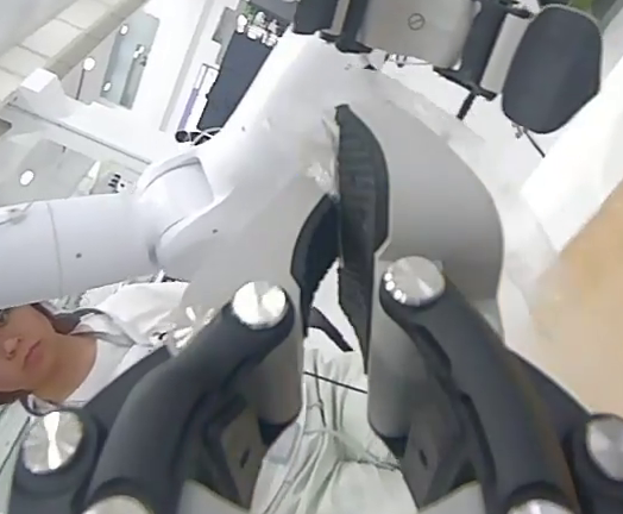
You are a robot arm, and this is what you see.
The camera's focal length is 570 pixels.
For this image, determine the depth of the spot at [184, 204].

0.517 m

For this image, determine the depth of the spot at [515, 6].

0.250 m

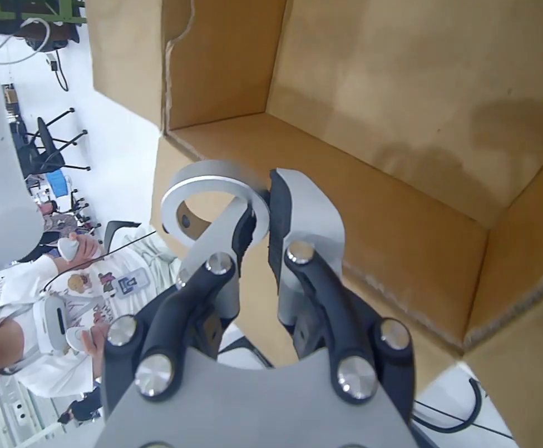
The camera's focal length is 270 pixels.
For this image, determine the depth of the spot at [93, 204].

3.247 m

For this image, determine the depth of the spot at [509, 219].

0.208 m

